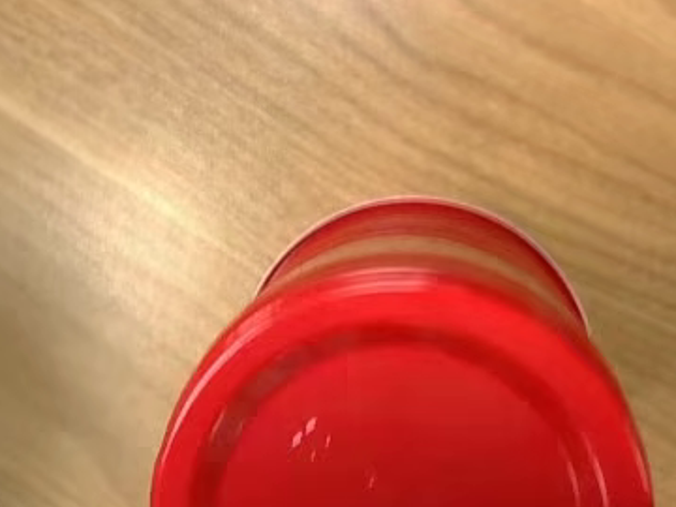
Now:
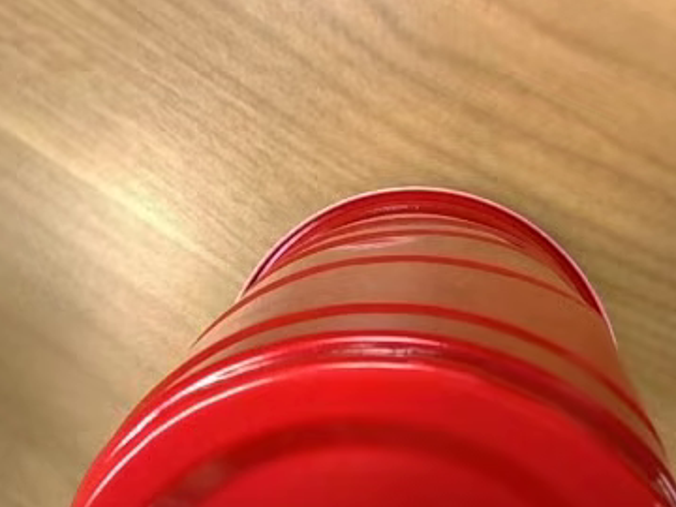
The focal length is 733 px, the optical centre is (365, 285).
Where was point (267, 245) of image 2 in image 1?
[283, 240]
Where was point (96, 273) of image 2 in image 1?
[125, 266]
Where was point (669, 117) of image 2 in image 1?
[646, 123]
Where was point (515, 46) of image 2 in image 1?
[506, 59]
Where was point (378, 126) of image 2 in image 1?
[383, 132]
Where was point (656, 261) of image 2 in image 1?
[636, 254]
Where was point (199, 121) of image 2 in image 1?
[221, 127]
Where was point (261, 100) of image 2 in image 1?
[277, 108]
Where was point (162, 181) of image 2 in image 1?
[186, 182]
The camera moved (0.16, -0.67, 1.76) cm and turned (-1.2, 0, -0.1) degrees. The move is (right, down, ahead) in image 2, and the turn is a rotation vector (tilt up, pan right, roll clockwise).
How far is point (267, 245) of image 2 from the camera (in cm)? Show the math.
Same point in image 1: (283, 240)
Lens distortion: small
Corrected for the turn = (283, 240) rotated by (1.2, 0, 0.1) degrees = (283, 224)
Parallax in y = 224 - 245 = -21 px
Pixels from centre = 224 - 285 = -61 px
Depth = (focal length * move down - pixels from centre * move ahead) / parallax = (733 * (-0.67) - (-61) * 1.76) / (-21) = (-491.11 - (-107.36)) / (-21) = -383.75 / (-21) = 18.3 cm
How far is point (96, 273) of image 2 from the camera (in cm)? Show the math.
Same point in image 1: (125, 266)
Lens distortion: small
Corrected for the turn = (125, 266) rotated by (1.2, 0, 0.1) degrees = (125, 250)
Parallax in x = 125 - 96 = 29 px
Pixels from centre = 125 - 365 = -240 px
Depth = (focal length * move right - pixels from centre * move ahead) / parallax = (733 * 0.16 - (-240) * 1.76) / 29 = (117.28 - (-422.4)) / 29 = 539.68 / 29 = 18.6 cm
